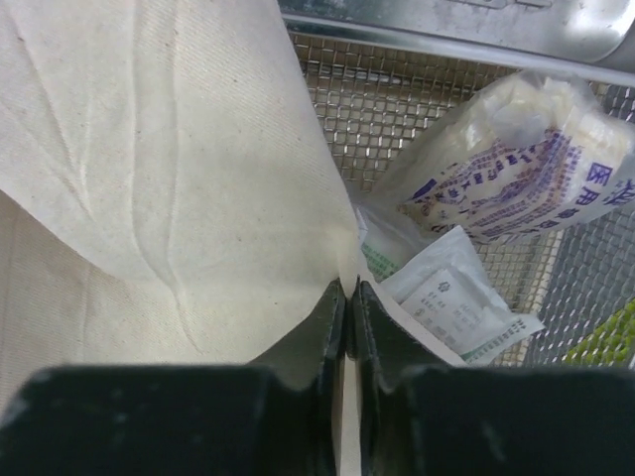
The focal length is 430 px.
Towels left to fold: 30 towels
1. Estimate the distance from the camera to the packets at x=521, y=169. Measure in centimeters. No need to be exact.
15
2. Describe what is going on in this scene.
A dark gripper is pinching a large piece of pale cloth. Behind it is a metal mesh surface with a printed plastic bag and a white packet on it, and a shiny metal piece runs along the top.
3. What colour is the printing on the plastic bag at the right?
The printing on the bag is purple.
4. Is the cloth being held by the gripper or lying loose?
Held by the gripper
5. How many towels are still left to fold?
30 towels
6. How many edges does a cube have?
12 edges
